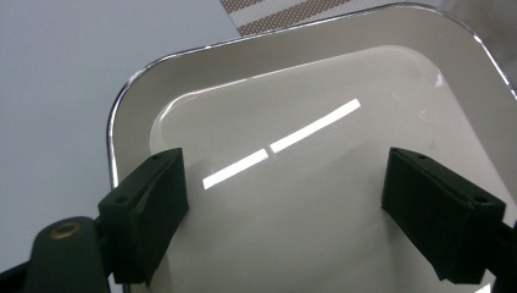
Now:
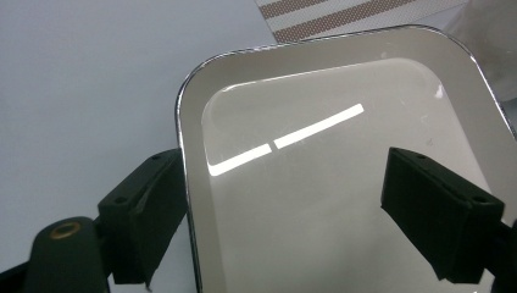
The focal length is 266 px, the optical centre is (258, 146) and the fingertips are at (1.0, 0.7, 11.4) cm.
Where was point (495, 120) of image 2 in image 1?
[509, 109]
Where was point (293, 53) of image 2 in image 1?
[257, 47]
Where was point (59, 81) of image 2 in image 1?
out of view
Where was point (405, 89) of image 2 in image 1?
[398, 82]
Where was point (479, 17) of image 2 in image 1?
out of view
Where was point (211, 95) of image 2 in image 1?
[161, 109]
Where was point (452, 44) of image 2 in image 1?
[450, 23]
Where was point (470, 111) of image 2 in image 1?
[477, 103]
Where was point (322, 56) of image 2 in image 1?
[295, 50]
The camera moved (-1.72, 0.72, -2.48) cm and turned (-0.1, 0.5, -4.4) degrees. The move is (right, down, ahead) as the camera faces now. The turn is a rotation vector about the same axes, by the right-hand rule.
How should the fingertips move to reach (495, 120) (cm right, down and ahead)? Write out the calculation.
Same point in image 1: (509, 109)
Lens distortion: small
Corrected for the turn = (509, 109) rotated by (0.1, -0.5, 4.4) degrees = (507, 128)
Parallax in x = 507 − 495 = 12 px
Pixels from centre = 507 − 258 = 249 px
Depth = (focal length × move right − pixels from centre × move ahead) ÷ parallax = (266 × (-1.72) − 249 × (-2.48)) ÷ 12 = (-457.52 − (-617.52)) ÷ 12 = 160 ÷ 12 = 13.3 cm
Right of the camera ≈ 12.0 cm
Down from the camera ≈ -1.3 cm
Offset = (right, down, depth) − fingertips = (12.0, -1.3, 13.3) − (1.0, 0.7, 11.4) = (11.0, -2.0, 1.9) cm
Between the fingers? no
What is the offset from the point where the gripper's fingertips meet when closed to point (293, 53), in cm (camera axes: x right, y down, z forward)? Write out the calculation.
Same point in image 1: (257, 47)
Lens distortion: small
Corrected for the turn = (257, 47) rotated by (0.1, -0.5, 4.4) degrees = (262, 47)
Parallax in x = 262 − 293 = -31 px
Pixels from centre = 262 − 258 = 4 px
Depth = (focal length × move right − pixels from centre × move ahead) ÷ parallax = (266 × (-1.72) − 4 × (-2.48)) ÷ (-31) = (-457.52 − (-9.92)) ÷ (-31) = -447.6 ÷ (-31) = 14.4 cm
Right of the camera = (x − centre x) × depth ÷ focal length = (293 − 258) × 14.4 ÷ 266 = 1.9 cm
Down from the camera = (y − centre y) × depth ÷ focal length = (53 − 146) × 14.4 ÷ 266 = -5.0 cm
Offset = (right, down, depth) − fingertips = (1.9, -5.0, 14.4) − (1.0, 0.7, 11.4) = (0.9, -5.7, 3.0) cm
Between the fingers? no
